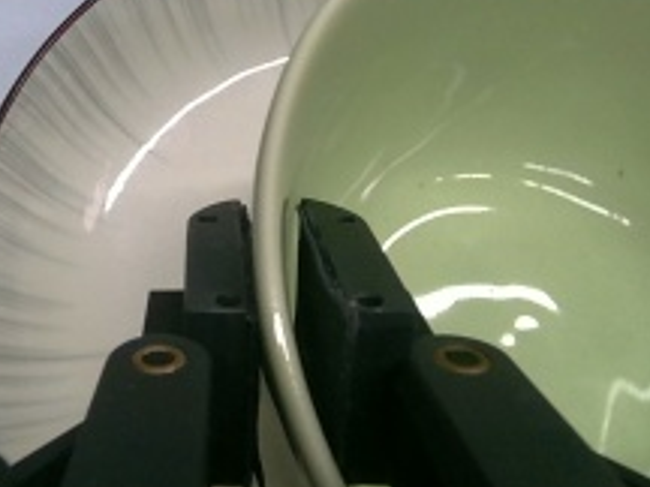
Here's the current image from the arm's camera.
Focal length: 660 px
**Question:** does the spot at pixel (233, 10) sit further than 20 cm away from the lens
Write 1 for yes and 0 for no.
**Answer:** 0

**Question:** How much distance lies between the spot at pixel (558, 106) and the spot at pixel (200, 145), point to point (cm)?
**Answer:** 7.4 cm

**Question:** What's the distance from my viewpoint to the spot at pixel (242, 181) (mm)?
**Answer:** 151 mm

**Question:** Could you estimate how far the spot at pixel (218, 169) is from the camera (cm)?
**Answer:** 15.0 cm

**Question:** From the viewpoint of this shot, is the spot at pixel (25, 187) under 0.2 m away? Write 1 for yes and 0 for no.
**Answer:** 1

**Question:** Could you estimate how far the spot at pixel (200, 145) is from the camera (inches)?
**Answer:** 5.9 in

